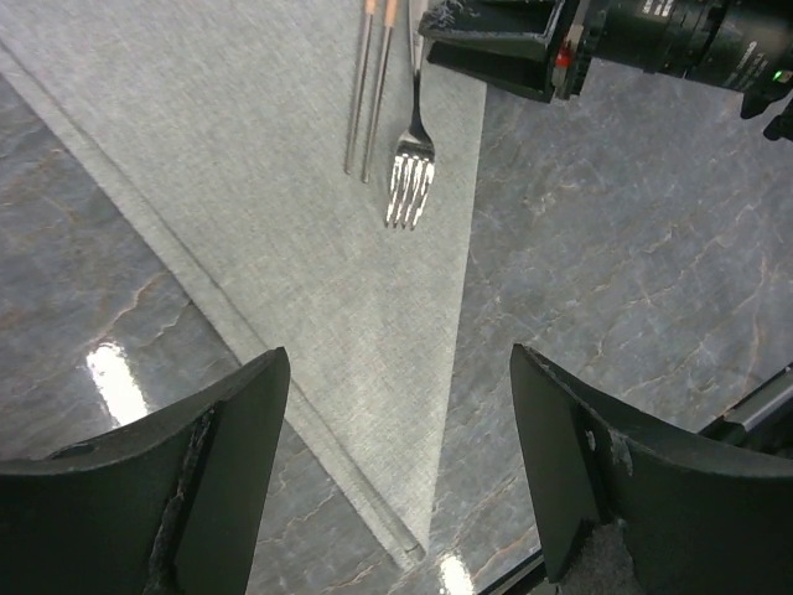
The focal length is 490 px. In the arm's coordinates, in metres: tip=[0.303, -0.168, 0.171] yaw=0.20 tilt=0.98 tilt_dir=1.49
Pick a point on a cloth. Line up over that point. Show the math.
Cloth: pixel (202, 110)
Where the gripper would land: (302, 340)
Error right in the image ≈ -0.058 m
Error up in the image ≈ 0.130 m
Image right, in the arm's axes = (cos(yaw), sin(yaw)) = (cos(0.20), sin(0.20)) = (0.980, 0.199)
Image up, in the arm's axes = (-sin(yaw), cos(yaw)) = (-0.199, 0.980)
Move = error right × image right + error up × image up = -0.058 × (0.980, 0.199) + 0.130 × (-0.199, 0.980) = (-0.083, 0.116) m
Target = tip + move = (0.303, -0.168) + (-0.083, 0.116) = (0.220, -0.052) m
Distance to move = √((-0.083)² + 0.116²) = 0.143 m
Lined up to begin with (within 0.02 m)? 0.143 ≥ 0.02, so no
